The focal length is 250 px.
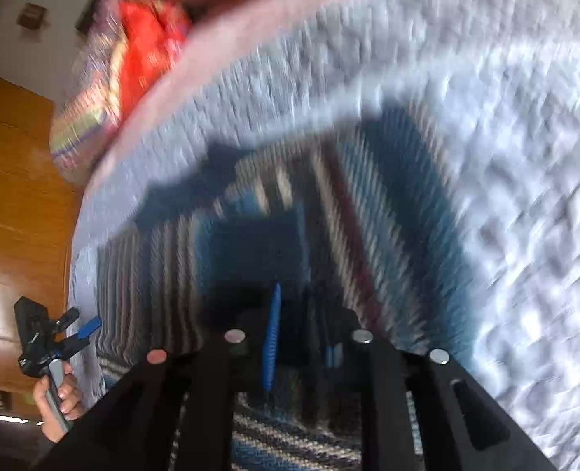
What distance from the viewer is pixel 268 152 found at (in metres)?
0.189

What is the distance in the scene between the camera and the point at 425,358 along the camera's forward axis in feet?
0.213

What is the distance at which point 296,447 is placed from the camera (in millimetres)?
126

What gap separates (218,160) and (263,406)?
0.214 m

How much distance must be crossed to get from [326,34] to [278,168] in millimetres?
170

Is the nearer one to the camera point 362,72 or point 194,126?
point 362,72

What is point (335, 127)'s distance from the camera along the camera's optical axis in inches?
6.23

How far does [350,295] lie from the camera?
124 mm

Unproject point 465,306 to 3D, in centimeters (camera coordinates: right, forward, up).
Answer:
(8.1, 9.5, -3.4)

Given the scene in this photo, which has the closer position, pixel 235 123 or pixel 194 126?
pixel 235 123

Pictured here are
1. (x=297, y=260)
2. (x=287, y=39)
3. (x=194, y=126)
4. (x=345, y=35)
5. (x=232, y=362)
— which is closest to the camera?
(x=232, y=362)

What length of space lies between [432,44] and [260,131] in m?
0.174

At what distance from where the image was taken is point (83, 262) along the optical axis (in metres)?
0.436

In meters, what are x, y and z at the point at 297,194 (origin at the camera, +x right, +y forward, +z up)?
(0.005, 0.161, 0.026)

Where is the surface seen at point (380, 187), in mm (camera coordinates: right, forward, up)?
(49, 129, 25)

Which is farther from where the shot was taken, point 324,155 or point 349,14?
point 349,14

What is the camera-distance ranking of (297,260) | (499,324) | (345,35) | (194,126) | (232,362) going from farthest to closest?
(194,126)
(345,35)
(297,260)
(499,324)
(232,362)

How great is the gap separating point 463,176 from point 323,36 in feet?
0.685

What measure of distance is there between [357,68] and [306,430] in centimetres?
27.3

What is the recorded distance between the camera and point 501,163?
104 mm

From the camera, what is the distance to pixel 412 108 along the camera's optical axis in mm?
139

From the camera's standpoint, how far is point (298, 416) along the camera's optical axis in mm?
129

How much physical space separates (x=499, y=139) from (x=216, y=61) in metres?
0.397
